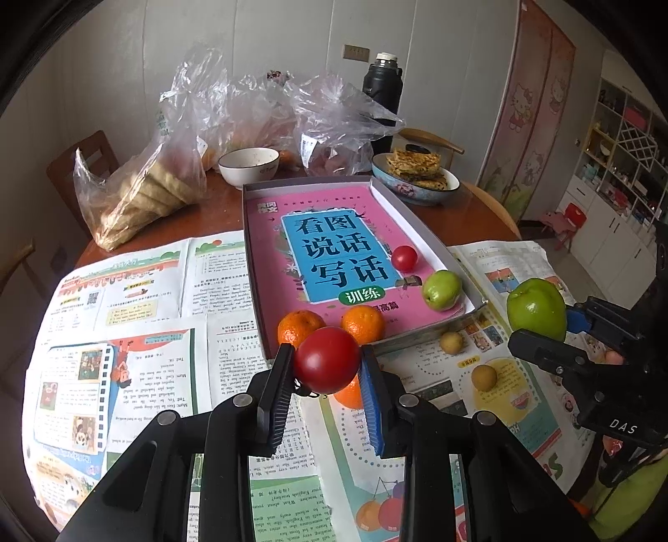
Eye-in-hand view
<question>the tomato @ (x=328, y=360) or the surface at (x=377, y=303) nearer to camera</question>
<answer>The tomato @ (x=328, y=360)</answer>
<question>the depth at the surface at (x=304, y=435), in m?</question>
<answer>0.177 m</answer>
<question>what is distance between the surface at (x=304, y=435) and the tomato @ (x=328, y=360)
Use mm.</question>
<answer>117 mm</answer>
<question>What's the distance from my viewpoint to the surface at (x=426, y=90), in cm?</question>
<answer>97.3 cm</answer>
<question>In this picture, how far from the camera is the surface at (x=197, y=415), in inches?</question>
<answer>2.9 in</answer>
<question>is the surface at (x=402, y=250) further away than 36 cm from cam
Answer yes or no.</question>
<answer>No</answer>
